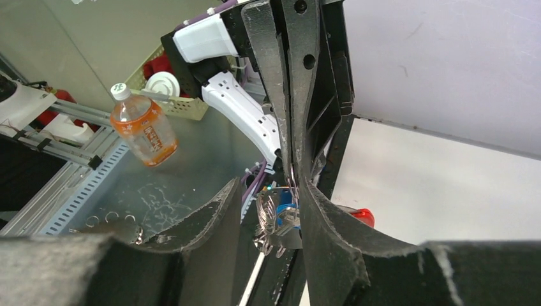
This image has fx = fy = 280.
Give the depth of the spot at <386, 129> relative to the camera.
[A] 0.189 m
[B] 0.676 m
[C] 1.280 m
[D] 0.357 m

B

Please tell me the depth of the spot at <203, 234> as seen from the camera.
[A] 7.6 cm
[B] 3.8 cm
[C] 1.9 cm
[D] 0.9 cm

A

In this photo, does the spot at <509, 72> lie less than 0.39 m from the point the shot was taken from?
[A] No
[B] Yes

A

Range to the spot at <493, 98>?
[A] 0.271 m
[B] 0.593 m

B

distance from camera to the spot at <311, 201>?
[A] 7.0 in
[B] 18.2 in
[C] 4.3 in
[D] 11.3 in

C

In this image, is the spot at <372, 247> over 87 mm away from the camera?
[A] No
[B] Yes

A

